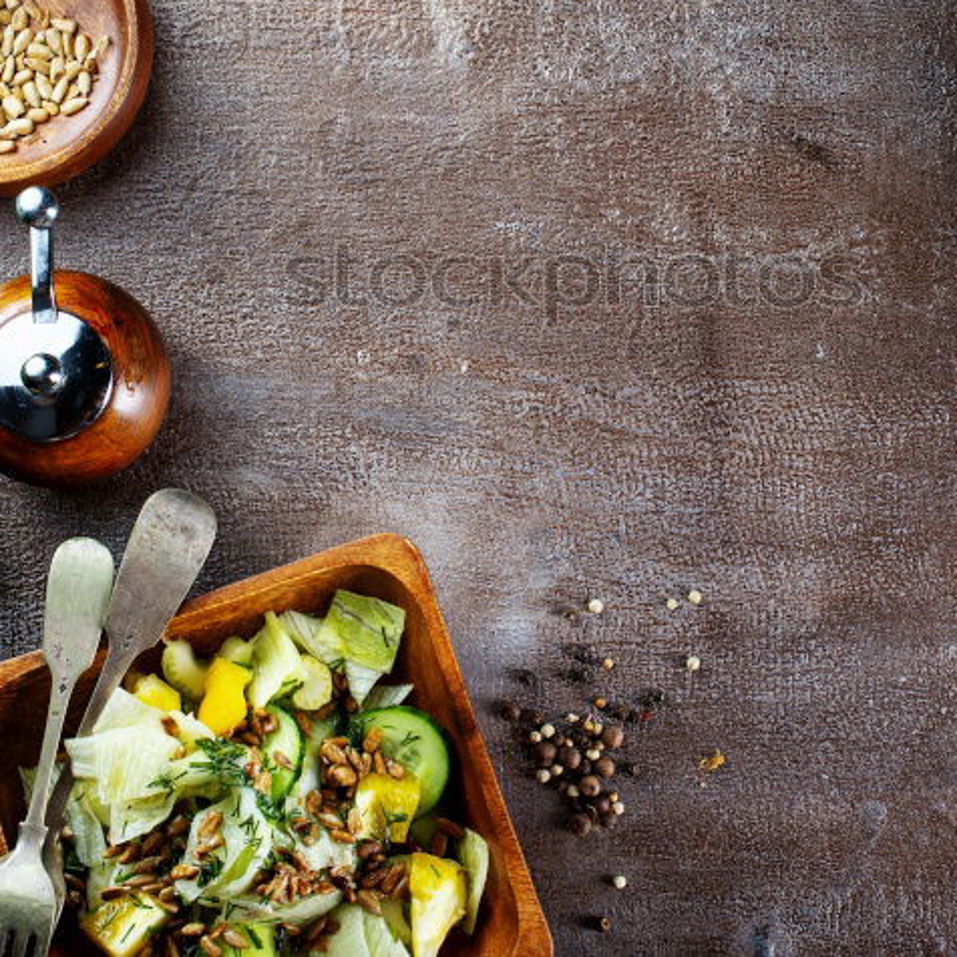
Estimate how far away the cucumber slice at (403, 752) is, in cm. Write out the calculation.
Opposite edges: (362, 711), (440, 802)
Actual size parallel to the image plane ≈ 4.0 cm
Apparent size = √((440 - 362)² + (802 - 711)²) = 120 px
Focal length ≈ 2190 px
Depth = focal length × actual size / apparent size = 2190 × 4.0 / 120 = 73.0 cm
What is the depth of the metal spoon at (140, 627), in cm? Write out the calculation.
Opposite edges: (198, 496), (78, 736)
Actual size parallel to the image plane ≈ 8.8 cm
Apparent size = √((198 - 78)² + (736 - 496)²) = 268 px
Depth = focal length × actual size / apparent size = 2190 × 8.8 / 268 = 71.9 cm
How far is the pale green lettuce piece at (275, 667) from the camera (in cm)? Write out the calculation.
Opposite edges: (270, 613), (261, 708)
Actual size parallel to the image plane ≈ 3.2 cm
Apparent size = √((270 - 261)² + (708 - 613)²) = 95 px
Depth = focal length × actual size / apparent size = 2190 × 3.2 / 95 = 73.8 cm
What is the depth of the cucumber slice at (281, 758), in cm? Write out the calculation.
Opposite edges: (279, 706), (279, 799)
Actual size parallel to the image plane ≈ 3.1 cm
Apparent size = 799 - 706 = 93 px
Depth = focal length × actual size / apparent size = 2190 × 3.1 / 93 = 73.0 cm
